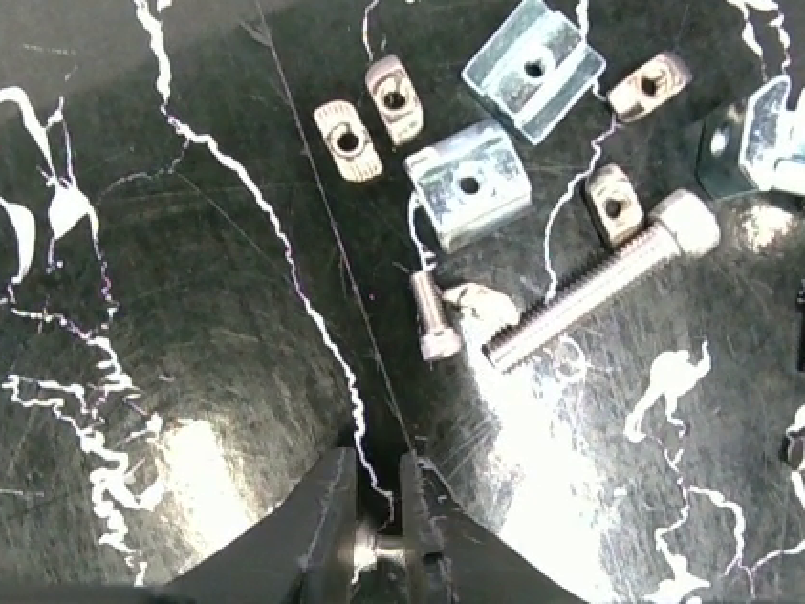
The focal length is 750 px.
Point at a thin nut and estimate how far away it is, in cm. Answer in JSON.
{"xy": [339, 125], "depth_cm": 13.9}
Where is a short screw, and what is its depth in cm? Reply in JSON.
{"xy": [442, 341], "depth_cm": 14.2}
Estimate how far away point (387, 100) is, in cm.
14.2
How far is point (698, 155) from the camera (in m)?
0.14
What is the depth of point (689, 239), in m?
0.14
